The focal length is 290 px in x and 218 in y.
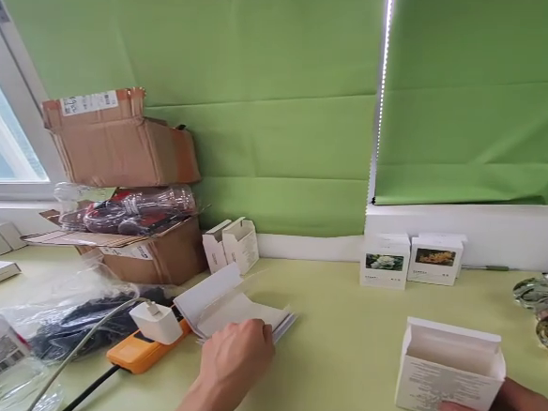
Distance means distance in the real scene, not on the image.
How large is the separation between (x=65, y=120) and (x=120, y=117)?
12.3 cm

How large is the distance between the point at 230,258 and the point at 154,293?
0.15 meters

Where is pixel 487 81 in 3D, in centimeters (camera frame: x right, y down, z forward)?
(39.3, -30.1, 52.5)

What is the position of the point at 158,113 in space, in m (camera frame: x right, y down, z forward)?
(-0.240, -0.253, 0.648)

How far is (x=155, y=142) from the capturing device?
0.54 m

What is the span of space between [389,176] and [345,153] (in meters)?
0.14

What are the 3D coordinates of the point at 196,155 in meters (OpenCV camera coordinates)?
(-0.162, -0.140, 0.641)

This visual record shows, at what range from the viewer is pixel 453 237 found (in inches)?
19.40

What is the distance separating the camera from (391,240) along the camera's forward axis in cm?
50.2

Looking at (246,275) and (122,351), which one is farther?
(246,275)

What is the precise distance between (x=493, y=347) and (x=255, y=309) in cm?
30.8

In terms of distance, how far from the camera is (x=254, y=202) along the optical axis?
24.99 inches

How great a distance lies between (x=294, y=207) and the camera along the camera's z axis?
0.60 m

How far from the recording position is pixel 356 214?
55.1cm

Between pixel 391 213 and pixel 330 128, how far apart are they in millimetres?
247

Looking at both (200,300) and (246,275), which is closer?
(200,300)

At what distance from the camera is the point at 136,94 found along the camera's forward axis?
0.52 metres

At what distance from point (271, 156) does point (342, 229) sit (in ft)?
0.78

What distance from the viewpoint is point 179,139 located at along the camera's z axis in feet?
1.96

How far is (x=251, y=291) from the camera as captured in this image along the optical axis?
0.54 metres
